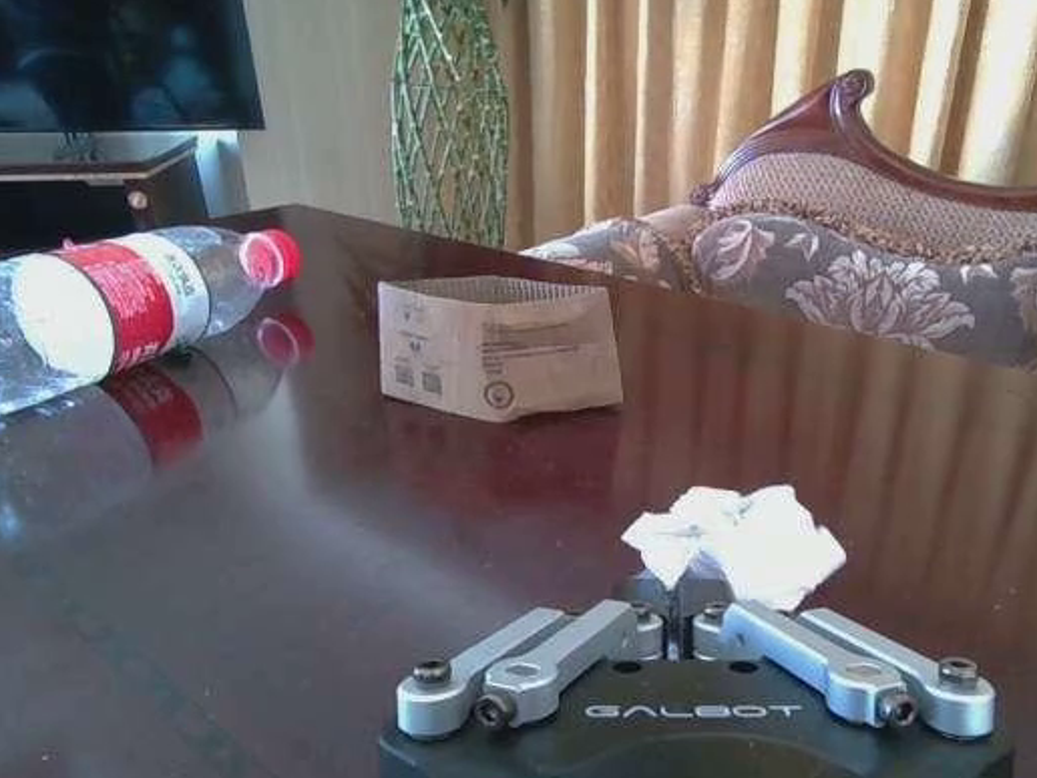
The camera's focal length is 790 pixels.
Roughly how long would you say the white paper wad is, in millimeters? Roughly is fine.
107 millimeters
How far does the white paper wad lie from the point of view of this shot, in millimeters? Roughly is fine.
331 millimeters
I'd like to know the distance between the white paper wad at x=483, y=346 and the bottle at x=95, y=310. [millimeters] Roughly is fine.
185 millimeters
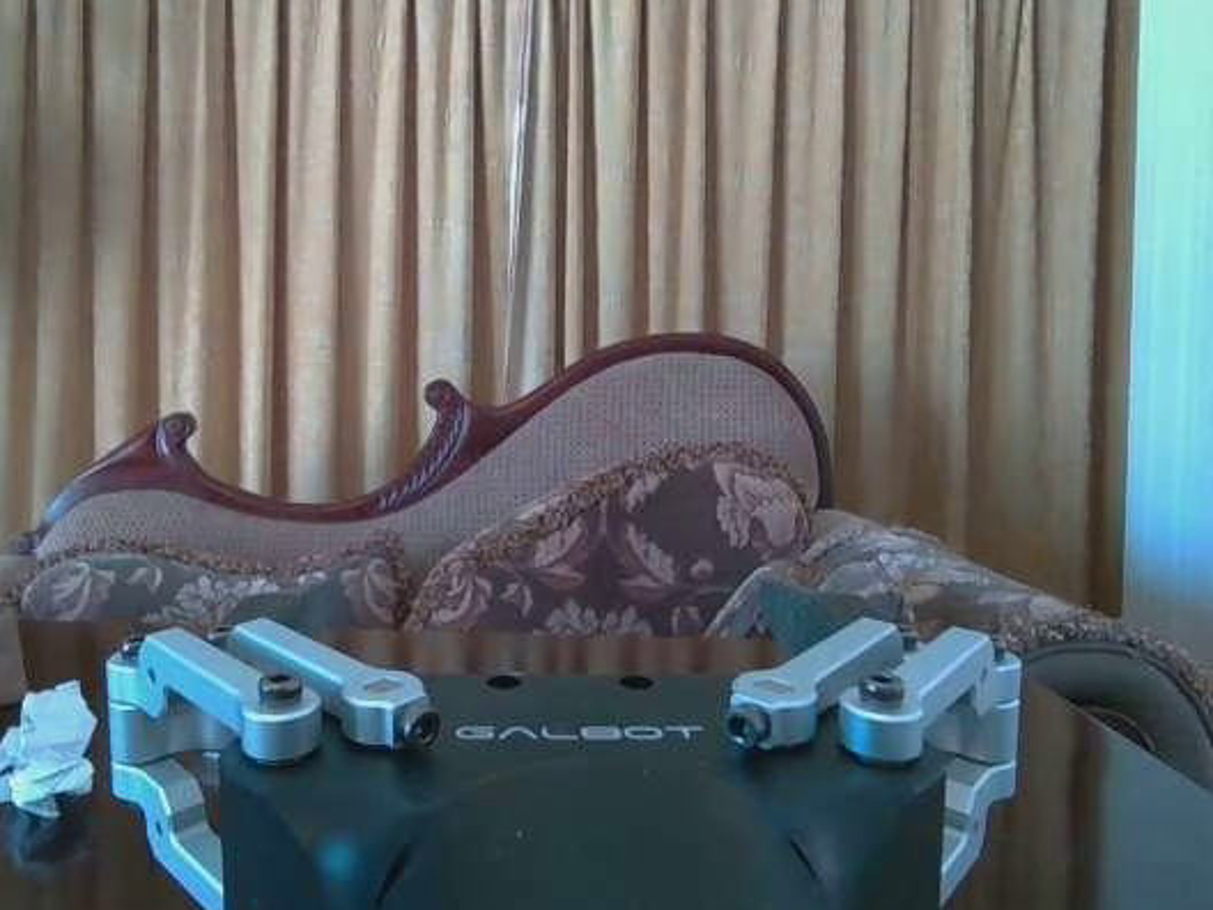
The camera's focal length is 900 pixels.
Roughly how long would you say the white tissue is, in millimeters? Roughly is fine.
61 millimeters
How far does the white tissue lie from the point of view of this shot, in millimeters? Roughly is fine.
417 millimeters
